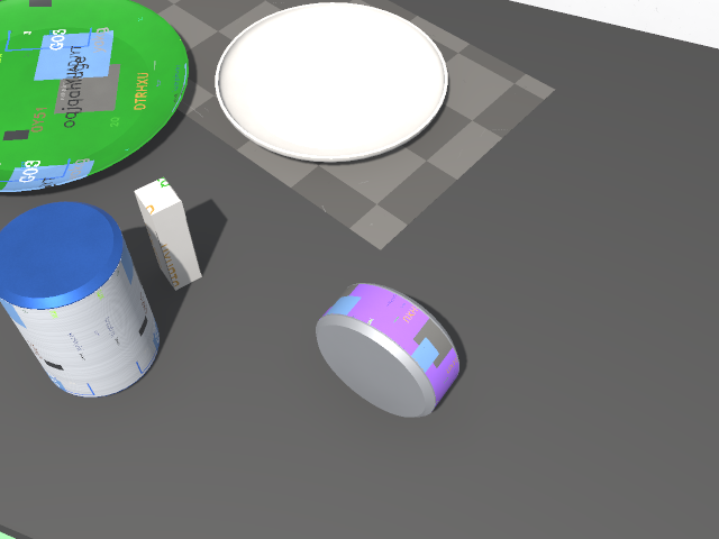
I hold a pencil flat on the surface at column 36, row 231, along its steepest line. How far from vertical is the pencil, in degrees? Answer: 90
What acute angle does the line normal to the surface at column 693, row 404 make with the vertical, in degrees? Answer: 0
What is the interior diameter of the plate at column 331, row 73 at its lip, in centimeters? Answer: 19
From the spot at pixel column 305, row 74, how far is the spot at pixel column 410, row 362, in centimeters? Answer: 33
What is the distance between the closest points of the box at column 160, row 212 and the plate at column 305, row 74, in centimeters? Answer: 10
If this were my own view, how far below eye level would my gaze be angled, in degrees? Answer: 54
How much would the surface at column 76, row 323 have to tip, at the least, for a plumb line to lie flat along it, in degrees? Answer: 0
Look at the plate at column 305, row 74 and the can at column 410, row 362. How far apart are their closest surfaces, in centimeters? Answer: 15
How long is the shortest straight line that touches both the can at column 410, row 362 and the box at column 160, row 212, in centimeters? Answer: 11
